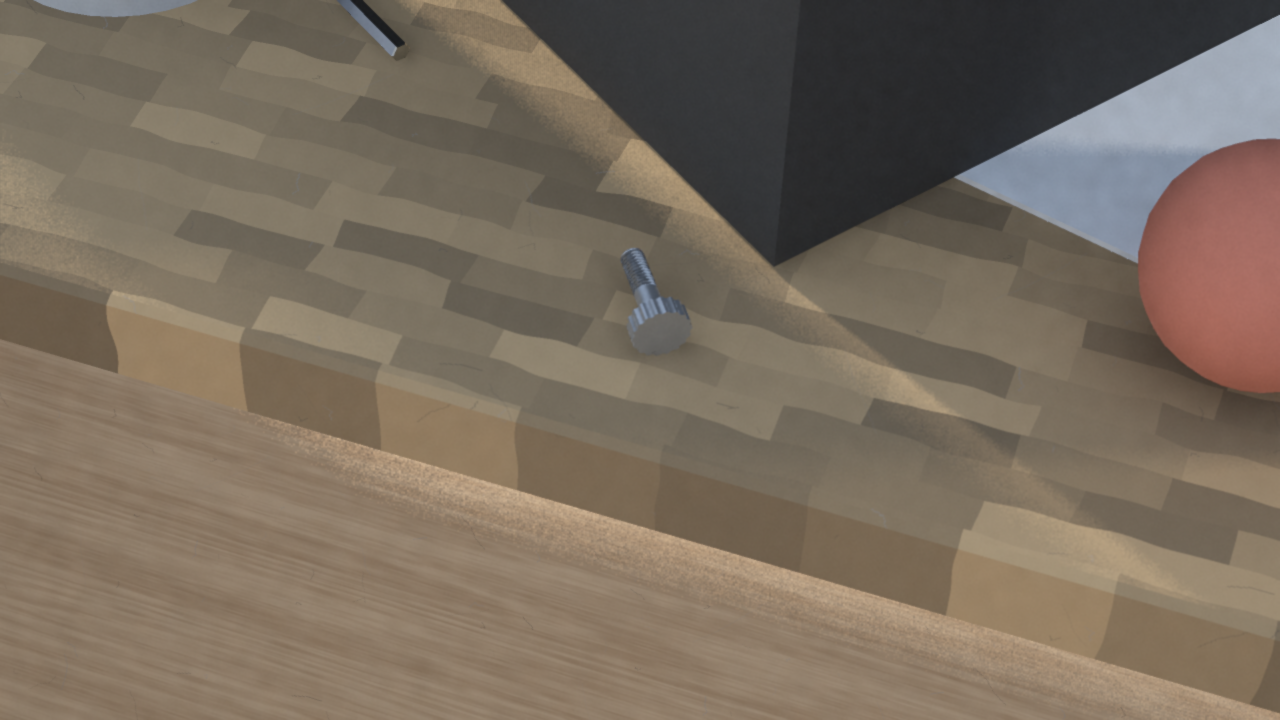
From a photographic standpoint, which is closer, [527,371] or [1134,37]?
[527,371]

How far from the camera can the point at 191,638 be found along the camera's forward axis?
127.2 centimetres

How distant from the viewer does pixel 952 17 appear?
550mm

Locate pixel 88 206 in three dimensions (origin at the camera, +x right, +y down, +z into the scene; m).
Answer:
(-0.134, -0.037, 0.582)

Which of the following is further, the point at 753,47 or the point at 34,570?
the point at 34,570

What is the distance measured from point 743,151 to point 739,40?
3.1cm

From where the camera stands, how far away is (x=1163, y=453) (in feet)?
1.766

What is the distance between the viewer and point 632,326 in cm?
54.7

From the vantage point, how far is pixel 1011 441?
1.770ft

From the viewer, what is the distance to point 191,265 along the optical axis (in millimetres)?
569

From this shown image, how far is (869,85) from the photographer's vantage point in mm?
547

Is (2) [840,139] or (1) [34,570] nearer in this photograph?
(2) [840,139]

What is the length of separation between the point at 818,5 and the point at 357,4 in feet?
0.521

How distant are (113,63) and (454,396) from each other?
14.5 cm

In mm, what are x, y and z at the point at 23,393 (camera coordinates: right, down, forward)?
(-356, 19, 1384)

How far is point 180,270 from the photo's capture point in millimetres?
568

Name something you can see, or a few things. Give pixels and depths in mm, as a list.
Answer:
- bolt (653, 311): 544 mm

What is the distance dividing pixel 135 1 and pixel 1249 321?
0.979ft
